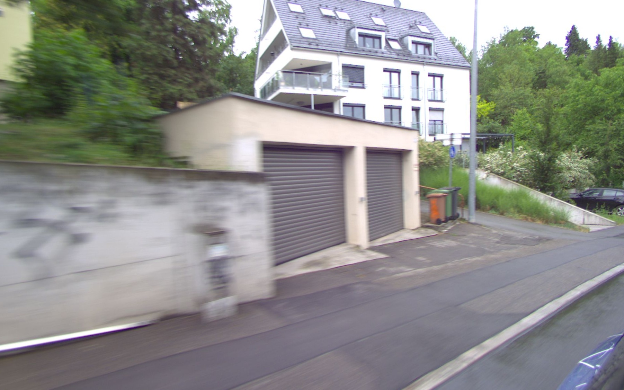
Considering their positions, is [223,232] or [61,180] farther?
[223,232]

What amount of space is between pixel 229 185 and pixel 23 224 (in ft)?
6.19

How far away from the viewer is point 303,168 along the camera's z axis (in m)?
6.61

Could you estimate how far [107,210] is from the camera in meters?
3.29

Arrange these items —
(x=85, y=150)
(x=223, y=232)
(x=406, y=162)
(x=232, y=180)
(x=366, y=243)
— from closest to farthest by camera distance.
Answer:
(x=223, y=232)
(x=232, y=180)
(x=85, y=150)
(x=366, y=243)
(x=406, y=162)

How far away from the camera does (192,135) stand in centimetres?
564

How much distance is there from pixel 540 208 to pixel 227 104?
1366cm

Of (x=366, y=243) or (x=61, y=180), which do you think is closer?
(x=61, y=180)

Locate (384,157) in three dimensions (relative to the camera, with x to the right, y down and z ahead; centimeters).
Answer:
(197, -99, 931)

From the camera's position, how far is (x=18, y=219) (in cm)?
289

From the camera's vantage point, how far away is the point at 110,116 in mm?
6165

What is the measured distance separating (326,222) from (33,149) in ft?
16.4

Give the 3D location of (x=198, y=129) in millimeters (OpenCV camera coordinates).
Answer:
(-1824, -1012, 5533)

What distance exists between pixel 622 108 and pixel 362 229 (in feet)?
111

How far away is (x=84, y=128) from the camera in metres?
6.22

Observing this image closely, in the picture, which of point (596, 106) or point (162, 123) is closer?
point (162, 123)

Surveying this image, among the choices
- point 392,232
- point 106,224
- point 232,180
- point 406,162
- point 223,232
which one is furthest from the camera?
point 406,162

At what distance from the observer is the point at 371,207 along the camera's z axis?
28.8 ft

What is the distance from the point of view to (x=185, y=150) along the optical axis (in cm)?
505

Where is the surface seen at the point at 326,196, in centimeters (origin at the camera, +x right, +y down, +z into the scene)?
(30, 3, 720)

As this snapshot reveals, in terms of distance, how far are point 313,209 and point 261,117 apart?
2.22 m

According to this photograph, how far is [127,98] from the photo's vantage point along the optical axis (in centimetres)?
661

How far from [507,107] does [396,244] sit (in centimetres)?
5236
